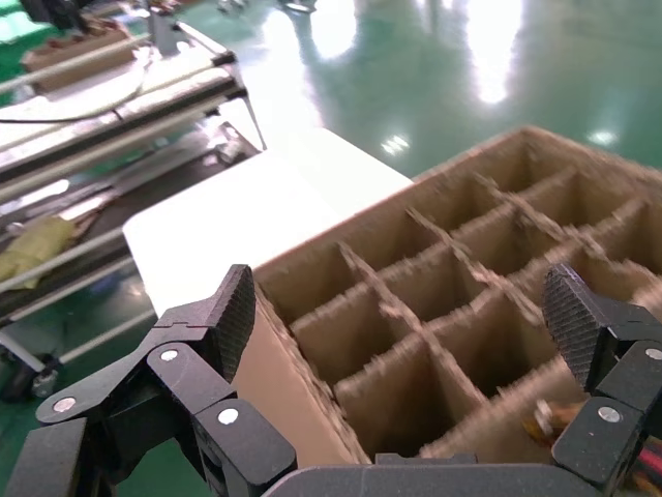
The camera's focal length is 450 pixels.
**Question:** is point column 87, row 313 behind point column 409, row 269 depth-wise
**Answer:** Yes.

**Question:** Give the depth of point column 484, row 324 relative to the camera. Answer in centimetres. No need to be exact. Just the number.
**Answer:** 40

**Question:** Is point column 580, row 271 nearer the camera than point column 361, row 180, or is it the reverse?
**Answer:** point column 580, row 271

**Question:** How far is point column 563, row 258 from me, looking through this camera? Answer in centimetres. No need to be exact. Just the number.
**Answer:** 41

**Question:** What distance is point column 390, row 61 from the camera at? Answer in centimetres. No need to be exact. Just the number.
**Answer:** 330

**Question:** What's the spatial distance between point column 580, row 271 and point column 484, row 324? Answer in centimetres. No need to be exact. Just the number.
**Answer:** 11

